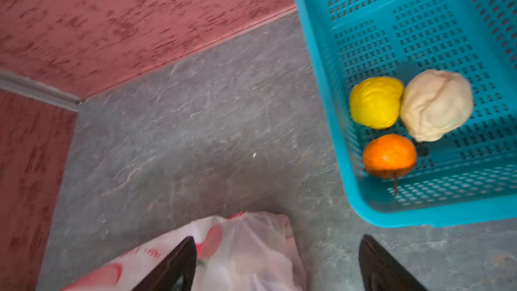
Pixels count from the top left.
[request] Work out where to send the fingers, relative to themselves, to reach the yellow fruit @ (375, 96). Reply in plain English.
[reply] Expressed in the hand's own frame, the displacement to the yellow fruit @ (375, 96) is 13.2 centimeters right, 1.9 centimeters up and 18.1 centimeters forward.
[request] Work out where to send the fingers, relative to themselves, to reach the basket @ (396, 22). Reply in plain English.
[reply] Expressed in the hand's own frame, the displacement to the basket @ (396, 22) is 21.0 centimeters right, 10.1 centimeters up and 31.0 centimeters forward.
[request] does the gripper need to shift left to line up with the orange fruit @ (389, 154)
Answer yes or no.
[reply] No.
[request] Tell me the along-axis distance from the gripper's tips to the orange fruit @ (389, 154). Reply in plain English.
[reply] In the gripper's forward direction, the gap from the tips to the orange fruit @ (389, 154) measures 13.7 centimeters.
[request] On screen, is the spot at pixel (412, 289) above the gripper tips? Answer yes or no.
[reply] No.
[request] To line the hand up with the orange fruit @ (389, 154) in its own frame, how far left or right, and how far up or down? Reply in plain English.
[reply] The alignment correction needed for the orange fruit @ (389, 154) in the gripper frame is 13.9 centimeters right and 3.5 centimeters down.
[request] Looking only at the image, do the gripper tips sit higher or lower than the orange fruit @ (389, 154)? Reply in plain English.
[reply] The gripper tips are lower in the image.
